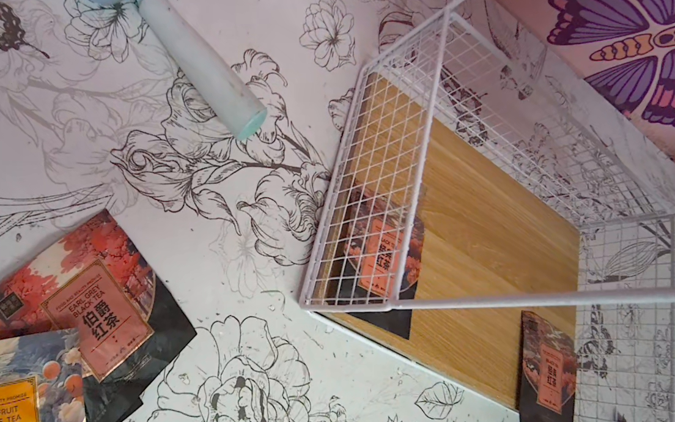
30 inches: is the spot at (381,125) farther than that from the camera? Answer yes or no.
no
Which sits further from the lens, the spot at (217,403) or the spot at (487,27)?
the spot at (487,27)
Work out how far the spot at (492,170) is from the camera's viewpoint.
16.9 inches
